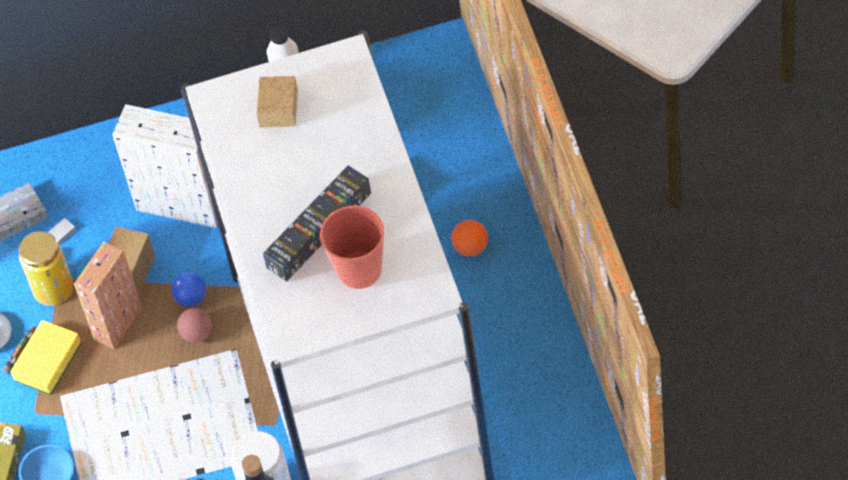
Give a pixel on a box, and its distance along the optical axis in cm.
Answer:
(311, 222), 435.8 cm

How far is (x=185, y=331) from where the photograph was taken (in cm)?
492.6

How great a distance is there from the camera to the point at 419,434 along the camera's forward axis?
4.665 metres

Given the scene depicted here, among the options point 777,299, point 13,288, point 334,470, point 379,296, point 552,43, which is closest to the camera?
point 379,296

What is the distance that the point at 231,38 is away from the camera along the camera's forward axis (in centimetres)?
532.9

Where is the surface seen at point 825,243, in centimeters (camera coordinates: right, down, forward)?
(79.7, 0.7, 597.8)

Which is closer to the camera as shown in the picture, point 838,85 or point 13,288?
point 13,288

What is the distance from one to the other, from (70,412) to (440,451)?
66.1 cm

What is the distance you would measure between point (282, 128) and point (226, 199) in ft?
0.479

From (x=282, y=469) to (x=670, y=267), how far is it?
4.844 feet

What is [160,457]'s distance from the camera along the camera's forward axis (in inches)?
191.15

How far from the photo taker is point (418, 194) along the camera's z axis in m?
4.418

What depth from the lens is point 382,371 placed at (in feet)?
14.498

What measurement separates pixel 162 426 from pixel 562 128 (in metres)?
0.881

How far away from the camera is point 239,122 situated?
451.5cm

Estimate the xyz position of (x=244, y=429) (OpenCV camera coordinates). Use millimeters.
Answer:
(-290, 306, 4869)

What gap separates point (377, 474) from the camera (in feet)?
15.208

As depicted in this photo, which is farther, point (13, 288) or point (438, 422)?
point (13, 288)
